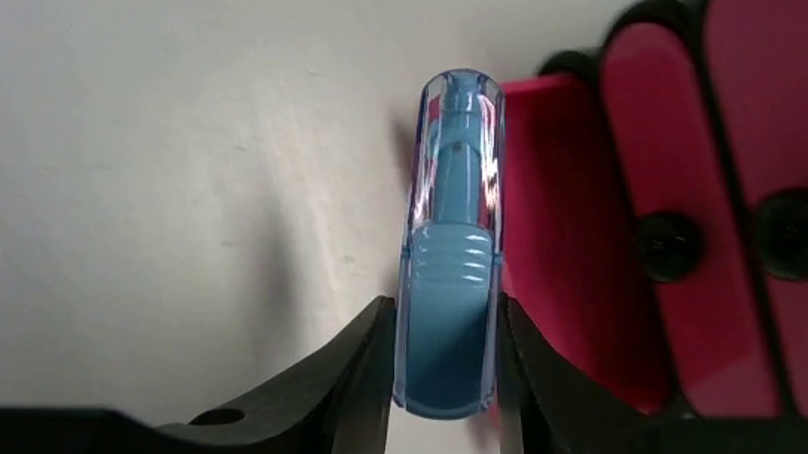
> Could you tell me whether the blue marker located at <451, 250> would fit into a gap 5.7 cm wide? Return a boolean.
true
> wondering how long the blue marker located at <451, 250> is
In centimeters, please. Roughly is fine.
That's around 9 cm.
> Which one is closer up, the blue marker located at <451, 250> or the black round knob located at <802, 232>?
the blue marker
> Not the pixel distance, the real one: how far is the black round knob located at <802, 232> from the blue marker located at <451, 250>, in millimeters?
About 112 mm apart.
